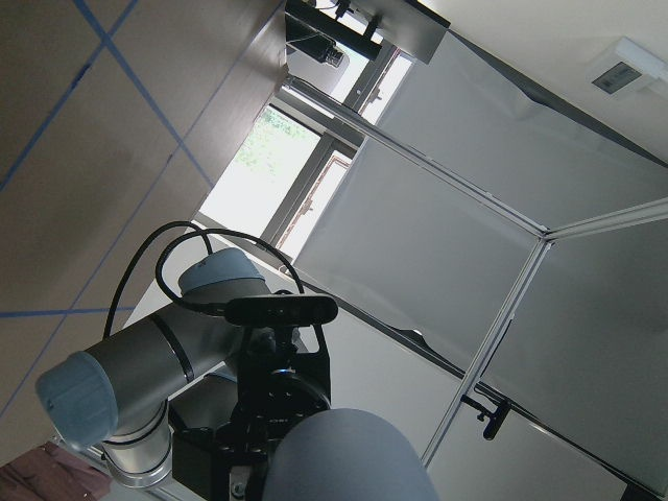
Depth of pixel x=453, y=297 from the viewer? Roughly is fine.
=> roughly 2.6 meters
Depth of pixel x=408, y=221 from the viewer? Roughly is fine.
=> roughly 2.6 meters
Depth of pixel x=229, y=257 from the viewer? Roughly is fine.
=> roughly 0.5 meters
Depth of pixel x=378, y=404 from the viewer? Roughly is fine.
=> roughly 2.5 meters
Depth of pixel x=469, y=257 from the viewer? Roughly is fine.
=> roughly 2.6 meters
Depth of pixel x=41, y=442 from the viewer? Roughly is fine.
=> roughly 1.1 meters
